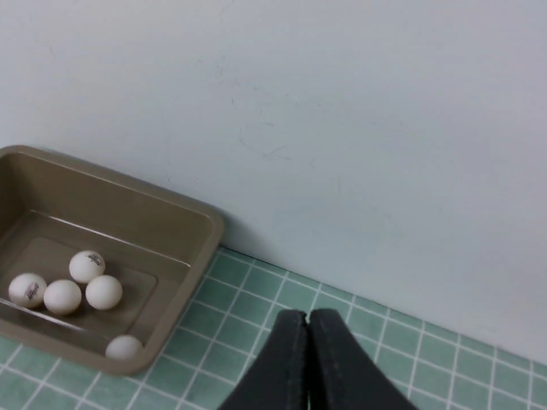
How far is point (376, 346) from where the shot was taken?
642 mm

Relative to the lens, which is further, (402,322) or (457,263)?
(402,322)

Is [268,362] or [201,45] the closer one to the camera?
[268,362]

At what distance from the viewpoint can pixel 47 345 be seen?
1.634 ft

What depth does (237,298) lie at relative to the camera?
0.66 m

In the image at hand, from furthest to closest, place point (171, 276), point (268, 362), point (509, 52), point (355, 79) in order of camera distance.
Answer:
point (171, 276) → point (355, 79) → point (509, 52) → point (268, 362)

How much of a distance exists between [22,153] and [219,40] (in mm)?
326

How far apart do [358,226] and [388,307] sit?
6.08 inches

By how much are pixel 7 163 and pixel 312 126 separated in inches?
15.68

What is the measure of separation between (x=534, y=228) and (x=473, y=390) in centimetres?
23.3

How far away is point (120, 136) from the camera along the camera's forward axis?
62.3 cm

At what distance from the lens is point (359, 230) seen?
595mm

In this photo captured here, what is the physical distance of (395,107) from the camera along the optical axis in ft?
1.50

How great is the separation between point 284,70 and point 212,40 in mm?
71

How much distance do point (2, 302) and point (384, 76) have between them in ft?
1.63

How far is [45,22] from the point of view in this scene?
532 millimetres

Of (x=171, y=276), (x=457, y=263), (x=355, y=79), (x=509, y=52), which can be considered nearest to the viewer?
(x=509, y=52)

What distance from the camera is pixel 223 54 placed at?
48.3 cm

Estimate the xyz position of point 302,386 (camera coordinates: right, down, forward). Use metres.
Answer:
(0.005, 0.030, 0.086)

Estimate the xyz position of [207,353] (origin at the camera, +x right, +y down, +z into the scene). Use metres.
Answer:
(-0.077, 0.175, 0.606)

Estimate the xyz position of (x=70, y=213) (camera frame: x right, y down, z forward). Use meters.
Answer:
(-0.268, 0.011, 0.695)

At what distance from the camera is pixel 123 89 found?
1.848ft

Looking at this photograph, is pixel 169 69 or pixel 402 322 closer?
pixel 169 69
